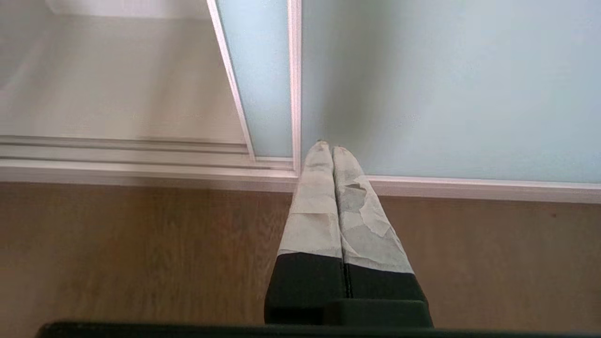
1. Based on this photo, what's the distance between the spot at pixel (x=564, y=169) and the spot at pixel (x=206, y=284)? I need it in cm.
roughly 92 centimeters
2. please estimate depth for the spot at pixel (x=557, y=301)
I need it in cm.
roughly 68 centimeters
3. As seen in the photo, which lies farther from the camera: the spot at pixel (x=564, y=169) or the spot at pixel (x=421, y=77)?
the spot at pixel (x=564, y=169)
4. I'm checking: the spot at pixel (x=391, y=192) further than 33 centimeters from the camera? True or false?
true
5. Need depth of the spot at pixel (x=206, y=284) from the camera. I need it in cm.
roughly 69 centimeters
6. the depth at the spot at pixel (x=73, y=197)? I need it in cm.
roughly 79 centimeters
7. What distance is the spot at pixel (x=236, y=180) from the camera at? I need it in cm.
roughly 79 centimeters
